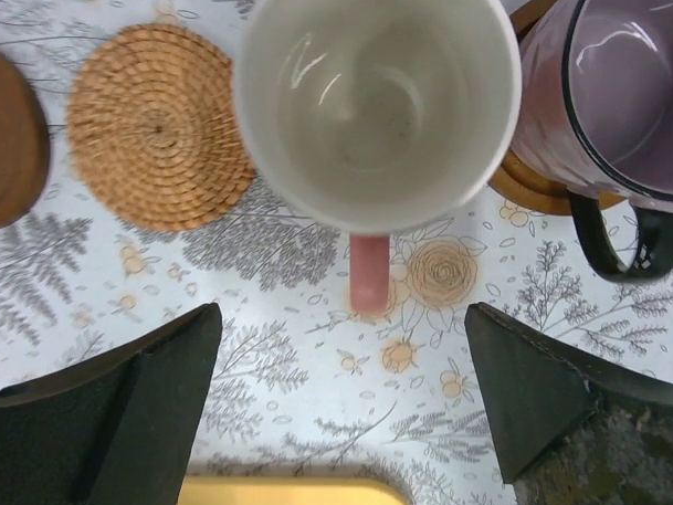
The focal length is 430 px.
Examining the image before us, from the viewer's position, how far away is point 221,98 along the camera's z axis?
22.7 centimetres

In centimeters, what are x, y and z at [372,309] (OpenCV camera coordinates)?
(1.3, 2.0, 15.4)

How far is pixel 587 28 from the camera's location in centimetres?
20.3

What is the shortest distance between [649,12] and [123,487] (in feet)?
0.853

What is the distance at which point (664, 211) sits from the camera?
0.147m

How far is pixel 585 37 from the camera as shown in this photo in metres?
0.204

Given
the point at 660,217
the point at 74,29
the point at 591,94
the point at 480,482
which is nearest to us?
the point at 660,217

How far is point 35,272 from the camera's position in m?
0.259

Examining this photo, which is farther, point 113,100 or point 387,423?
point 387,423

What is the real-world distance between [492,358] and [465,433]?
6.35 inches

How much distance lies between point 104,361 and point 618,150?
9.13 inches

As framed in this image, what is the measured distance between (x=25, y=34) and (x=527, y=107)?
25.6 cm

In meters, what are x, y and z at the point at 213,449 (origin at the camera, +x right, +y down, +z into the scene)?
(-0.078, 0.126, 0.274)

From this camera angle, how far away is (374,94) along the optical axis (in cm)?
21.3

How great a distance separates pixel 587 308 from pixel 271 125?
205 mm

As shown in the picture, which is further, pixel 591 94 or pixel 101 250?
pixel 101 250

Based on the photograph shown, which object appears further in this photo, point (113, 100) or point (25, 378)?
point (25, 378)

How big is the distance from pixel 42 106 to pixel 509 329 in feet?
0.863

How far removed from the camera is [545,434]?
9.0cm

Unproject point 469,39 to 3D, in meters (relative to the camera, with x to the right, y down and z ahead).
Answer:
(0.041, -0.067, 0.134)

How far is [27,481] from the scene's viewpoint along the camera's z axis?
63mm

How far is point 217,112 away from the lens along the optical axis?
22.9cm

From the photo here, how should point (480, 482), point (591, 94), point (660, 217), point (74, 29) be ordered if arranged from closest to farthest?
point (660, 217)
point (591, 94)
point (74, 29)
point (480, 482)
